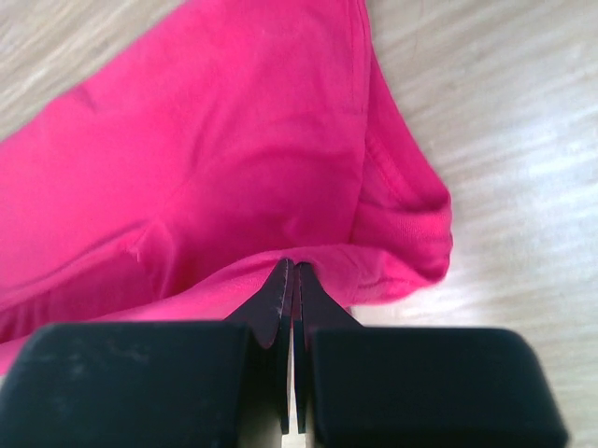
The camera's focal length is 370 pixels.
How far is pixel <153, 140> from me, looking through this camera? 26.1 cm
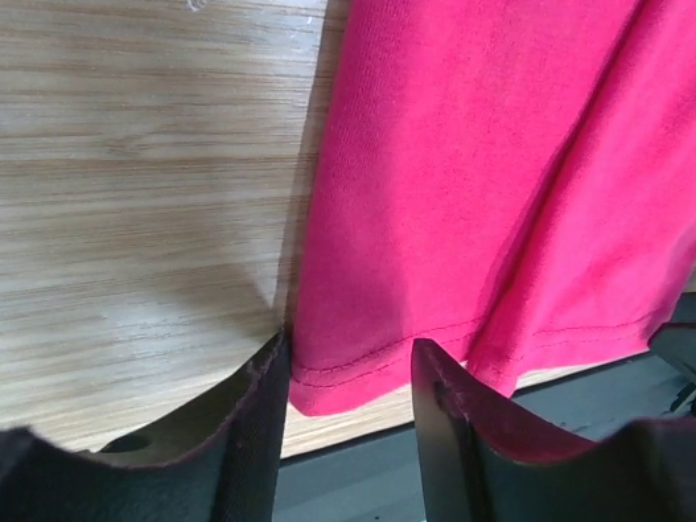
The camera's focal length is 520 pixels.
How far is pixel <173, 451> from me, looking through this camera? 6.8 cm
